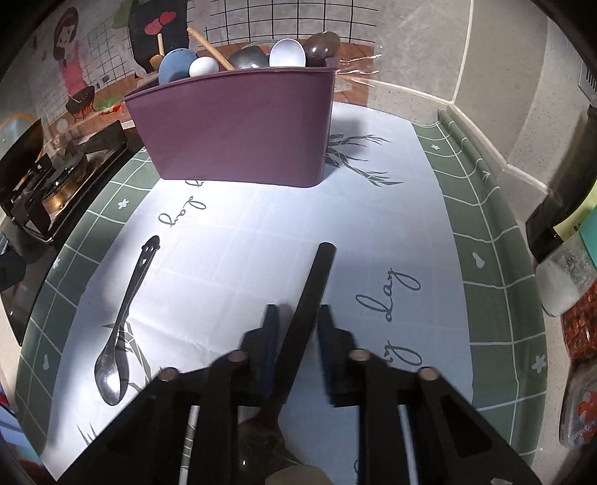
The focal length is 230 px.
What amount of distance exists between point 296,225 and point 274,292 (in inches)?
2.19

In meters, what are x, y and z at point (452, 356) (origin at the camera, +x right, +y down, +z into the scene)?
(0.097, 0.064, 0.109)

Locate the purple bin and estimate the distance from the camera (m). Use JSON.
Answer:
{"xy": [239, 127], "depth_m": 0.150}

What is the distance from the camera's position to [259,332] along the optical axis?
3.68 inches

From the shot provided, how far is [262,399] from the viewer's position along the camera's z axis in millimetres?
65

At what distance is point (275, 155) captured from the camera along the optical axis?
17.0cm

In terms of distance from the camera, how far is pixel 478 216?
0.575ft

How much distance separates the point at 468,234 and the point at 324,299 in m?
0.147

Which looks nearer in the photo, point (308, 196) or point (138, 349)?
point (138, 349)

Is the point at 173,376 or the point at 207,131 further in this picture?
the point at 207,131

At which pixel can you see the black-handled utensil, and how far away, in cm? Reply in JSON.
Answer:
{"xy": [317, 280], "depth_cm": 14.3}

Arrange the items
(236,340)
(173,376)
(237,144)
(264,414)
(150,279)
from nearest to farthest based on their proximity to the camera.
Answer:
1. (173,376)
2. (264,414)
3. (236,340)
4. (150,279)
5. (237,144)

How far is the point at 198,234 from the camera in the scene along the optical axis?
6.52 inches

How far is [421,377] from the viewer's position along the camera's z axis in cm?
6.1

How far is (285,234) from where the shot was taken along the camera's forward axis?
16.5 centimetres

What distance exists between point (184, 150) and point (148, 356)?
17.0cm

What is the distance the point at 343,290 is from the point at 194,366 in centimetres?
10.0

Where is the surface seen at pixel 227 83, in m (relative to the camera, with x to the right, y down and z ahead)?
(-0.047, -0.114, 0.118)

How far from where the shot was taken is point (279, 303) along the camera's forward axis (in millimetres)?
134

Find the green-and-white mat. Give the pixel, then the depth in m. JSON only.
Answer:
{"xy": [485, 239], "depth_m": 0.160}
